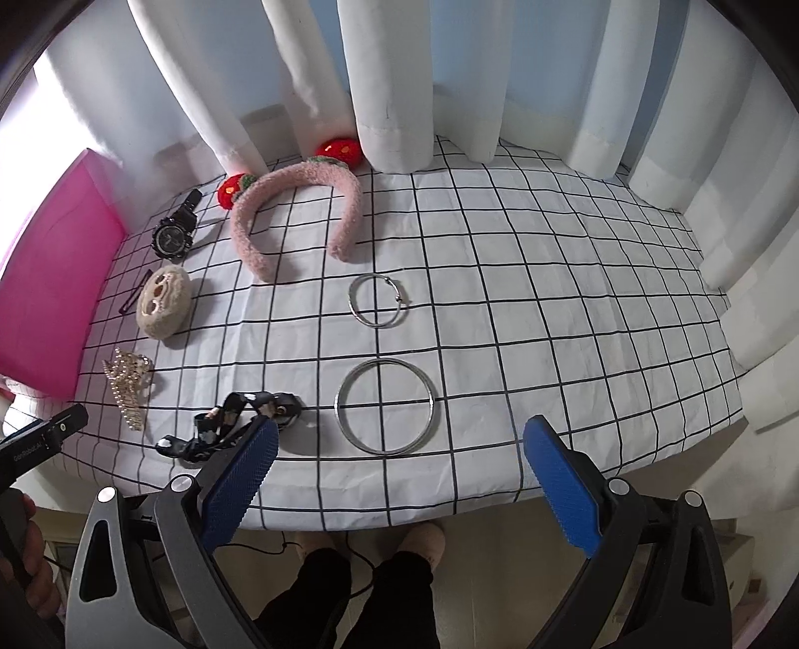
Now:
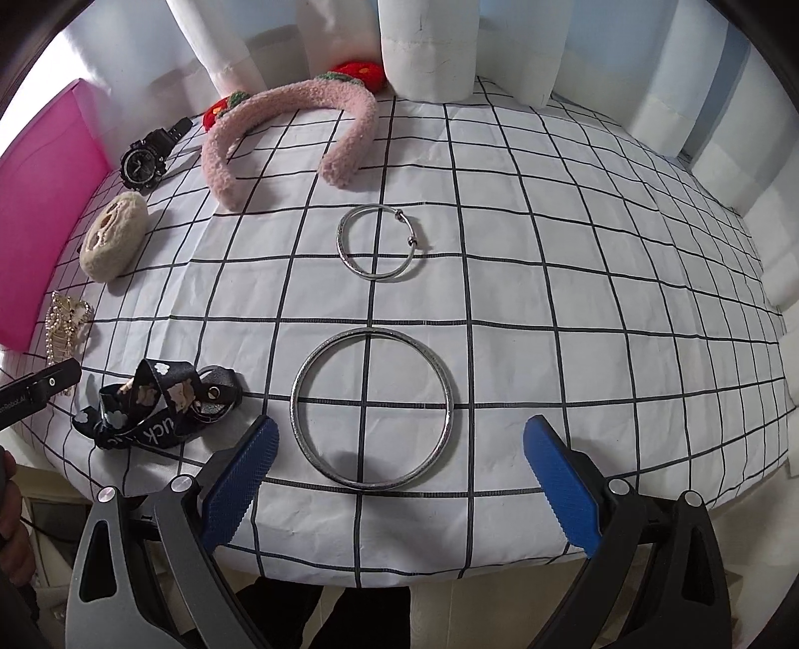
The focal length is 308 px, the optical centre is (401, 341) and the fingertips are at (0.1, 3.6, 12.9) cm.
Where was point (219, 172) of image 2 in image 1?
[253, 254]
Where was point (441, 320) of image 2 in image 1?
[422, 349]
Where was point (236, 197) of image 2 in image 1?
[270, 273]
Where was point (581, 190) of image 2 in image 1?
[518, 236]
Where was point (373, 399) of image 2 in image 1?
[386, 401]
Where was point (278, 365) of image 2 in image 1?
[323, 388]
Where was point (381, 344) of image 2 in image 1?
[386, 367]
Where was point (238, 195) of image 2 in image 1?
[270, 270]
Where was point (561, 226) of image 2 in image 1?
[501, 270]
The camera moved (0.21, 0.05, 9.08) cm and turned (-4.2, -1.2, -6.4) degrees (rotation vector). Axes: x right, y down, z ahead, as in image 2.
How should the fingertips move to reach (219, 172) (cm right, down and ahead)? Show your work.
Match in image 1: (253, 254)
Lens distortion: too large to triangulate
Depth by eye: about 15.8 cm
Right of the camera: about -12.3 cm
Down from the camera: about -11.4 cm
Offset = (right, down, depth) - fingertips = (-12.3, -11.4, 15.8) - (0.1, 3.6, 12.9) = (-12.4, -15.0, 2.9) cm
Is that point where the fingertips would close? no
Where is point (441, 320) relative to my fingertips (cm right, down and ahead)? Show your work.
Match in image 1: (422, 349)
Lens distortion: too large to triangulate
Depth by eye: about 14.5 cm
Right of the camera = (x - centre x) * depth / focal length = (441 - 401) * 14.5 / 308 = 1.9 cm
Down from the camera = (y - centre y) * depth / focal length = (320 - 341) * 14.5 / 308 = -1.0 cm
Offset = (right, down, depth) - fingertips = (1.9, -1.0, 14.5) - (0.1, 3.6, 12.9) = (1.8, -4.6, 1.6) cm
Is that point where the fingertips would close? no
